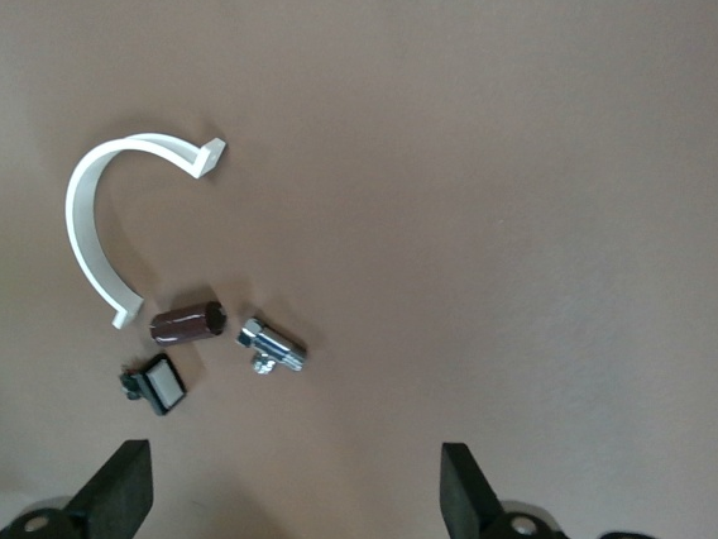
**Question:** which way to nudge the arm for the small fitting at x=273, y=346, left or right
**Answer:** I'd say left.

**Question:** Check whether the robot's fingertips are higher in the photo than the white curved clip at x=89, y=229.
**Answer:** No.

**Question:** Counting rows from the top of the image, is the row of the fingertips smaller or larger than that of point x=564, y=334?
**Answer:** The row number is larger for the fingertips.

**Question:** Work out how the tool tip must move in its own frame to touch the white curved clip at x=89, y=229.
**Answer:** 19.4 centimetres to the left, 8.6 centimetres up and 26.4 centimetres forward, gripper frame.

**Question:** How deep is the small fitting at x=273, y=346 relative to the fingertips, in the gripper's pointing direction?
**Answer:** 24.0 centimetres.

